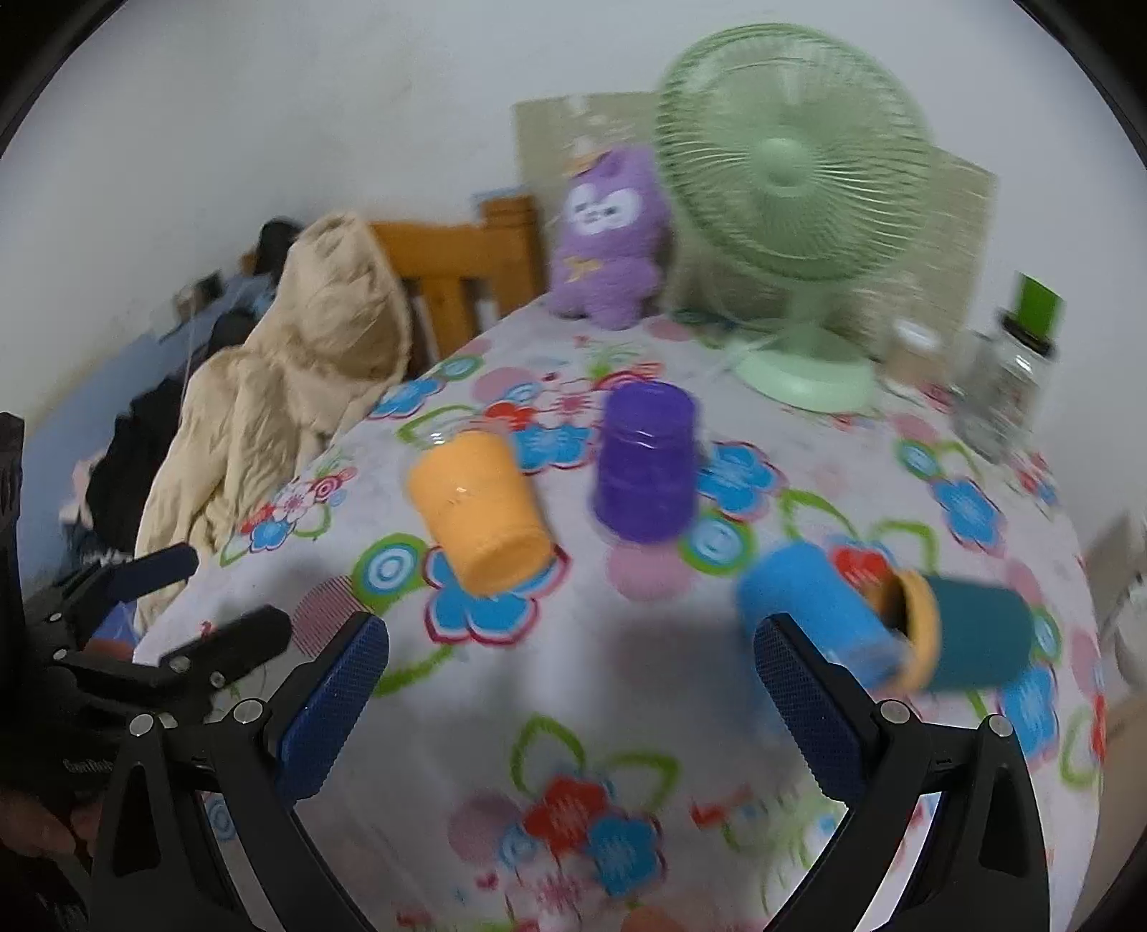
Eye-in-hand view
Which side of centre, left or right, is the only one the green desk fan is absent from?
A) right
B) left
B
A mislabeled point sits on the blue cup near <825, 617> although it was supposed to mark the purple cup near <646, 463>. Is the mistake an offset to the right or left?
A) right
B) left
A
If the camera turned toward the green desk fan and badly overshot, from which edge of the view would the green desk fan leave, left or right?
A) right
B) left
B
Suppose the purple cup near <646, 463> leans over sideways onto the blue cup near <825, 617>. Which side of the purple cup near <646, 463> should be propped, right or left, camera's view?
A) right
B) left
A
